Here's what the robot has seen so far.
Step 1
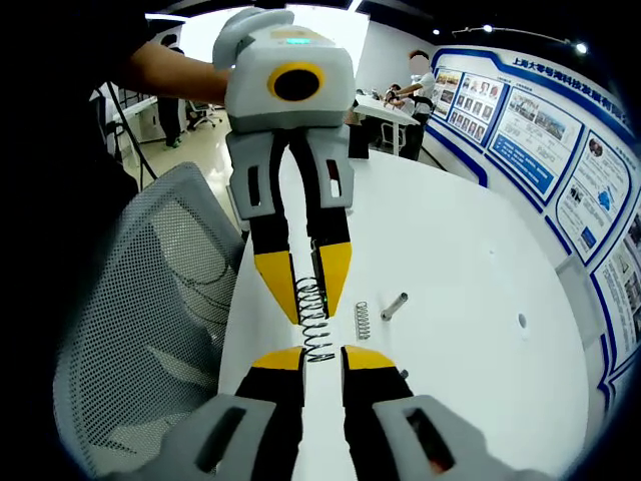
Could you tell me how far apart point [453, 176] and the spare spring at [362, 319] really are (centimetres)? about 85.5 cm
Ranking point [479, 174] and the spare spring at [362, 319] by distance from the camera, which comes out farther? point [479, 174]
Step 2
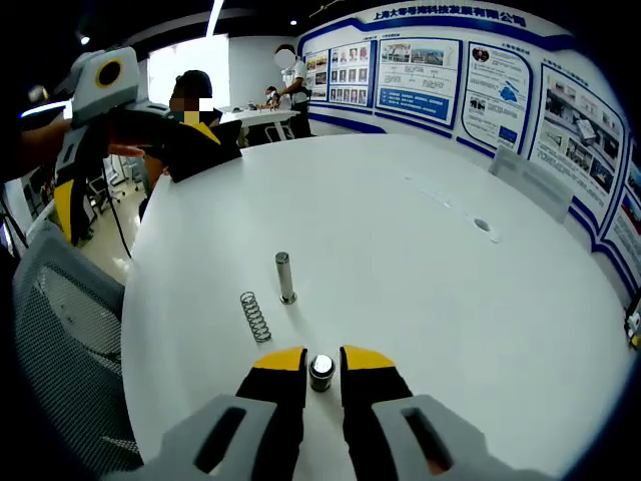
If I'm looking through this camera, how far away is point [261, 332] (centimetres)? about 17.5 cm
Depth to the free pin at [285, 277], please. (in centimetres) about 18.2 cm
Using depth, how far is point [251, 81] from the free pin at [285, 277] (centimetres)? about 479.9 cm
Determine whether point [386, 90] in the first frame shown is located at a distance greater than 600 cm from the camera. no
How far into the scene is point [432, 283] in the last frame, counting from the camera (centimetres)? about 22.9 cm
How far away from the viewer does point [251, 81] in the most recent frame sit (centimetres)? about 316.3 cm
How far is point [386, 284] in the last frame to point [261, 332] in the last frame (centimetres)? about 14.2 cm
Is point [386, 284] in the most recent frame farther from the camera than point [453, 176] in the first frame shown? no
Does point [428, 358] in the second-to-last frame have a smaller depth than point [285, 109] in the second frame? yes
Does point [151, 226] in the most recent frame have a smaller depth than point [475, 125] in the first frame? yes
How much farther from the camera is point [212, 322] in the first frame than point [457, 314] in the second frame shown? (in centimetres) 6.5 cm
